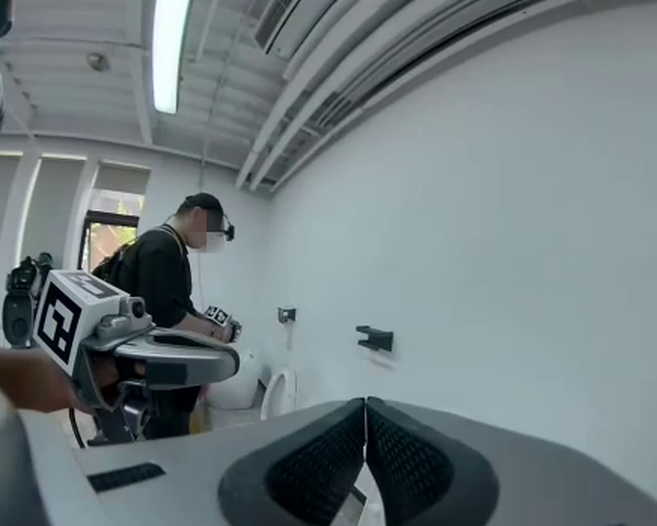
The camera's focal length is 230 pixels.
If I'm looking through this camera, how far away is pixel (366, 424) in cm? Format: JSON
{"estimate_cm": 9}
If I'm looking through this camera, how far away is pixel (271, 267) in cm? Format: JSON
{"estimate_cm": 254}
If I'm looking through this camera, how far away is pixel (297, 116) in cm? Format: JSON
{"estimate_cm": 157}
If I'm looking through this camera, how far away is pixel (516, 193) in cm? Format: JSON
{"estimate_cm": 59}
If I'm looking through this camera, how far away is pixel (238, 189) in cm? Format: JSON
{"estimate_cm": 282}
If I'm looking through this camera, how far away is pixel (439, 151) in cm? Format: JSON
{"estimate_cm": 90}
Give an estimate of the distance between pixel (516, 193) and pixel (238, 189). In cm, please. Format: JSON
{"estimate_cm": 291}
